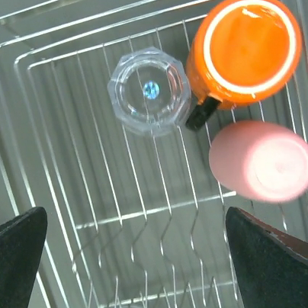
Comparing the orange cup at 246,48 with the pink cup at 263,161, the fingertips are nearer to the pink cup.
